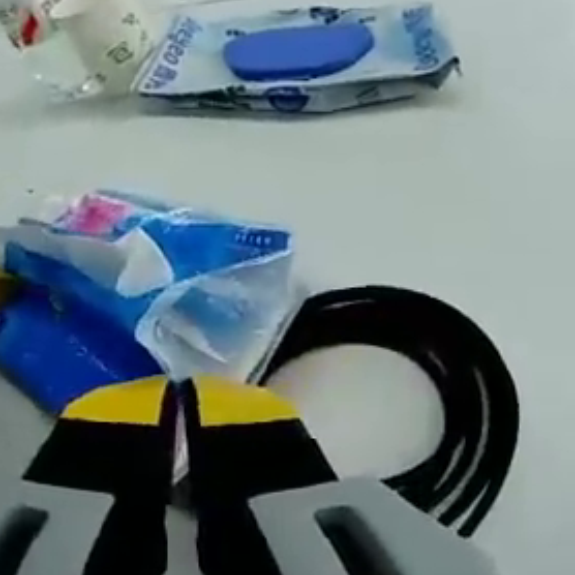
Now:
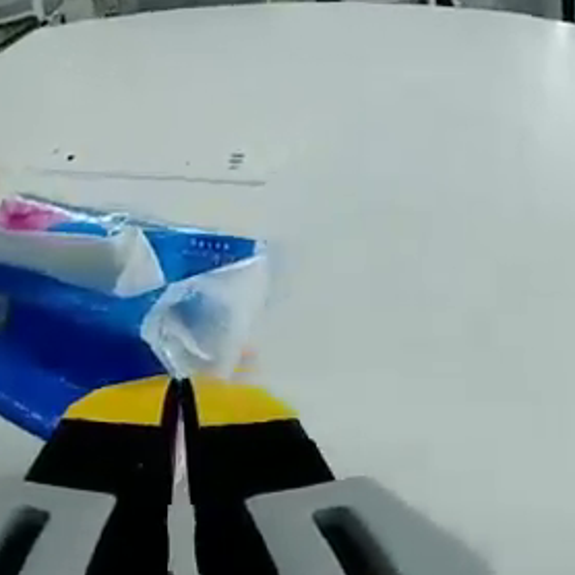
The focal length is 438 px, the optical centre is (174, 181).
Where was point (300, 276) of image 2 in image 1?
[466, 35]
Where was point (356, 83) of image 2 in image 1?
out of view
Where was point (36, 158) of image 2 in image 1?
[145, 7]
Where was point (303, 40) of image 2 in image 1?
out of view
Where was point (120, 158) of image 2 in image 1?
out of view
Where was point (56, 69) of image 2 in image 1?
out of view
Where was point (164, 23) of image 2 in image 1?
out of view
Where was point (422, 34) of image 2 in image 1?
out of view
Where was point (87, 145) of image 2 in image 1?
out of view
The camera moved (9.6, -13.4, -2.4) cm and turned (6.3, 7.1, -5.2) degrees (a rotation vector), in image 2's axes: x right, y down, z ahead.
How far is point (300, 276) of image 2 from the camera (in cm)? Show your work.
Same point in image 1: (466, 35)
Lens distortion: too large to triangulate
Estimated depth: about 32.3 cm
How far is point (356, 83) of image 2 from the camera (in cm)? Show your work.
Same point in image 1: out of view, so can't triangulate
Estimated depth: about 54.4 cm
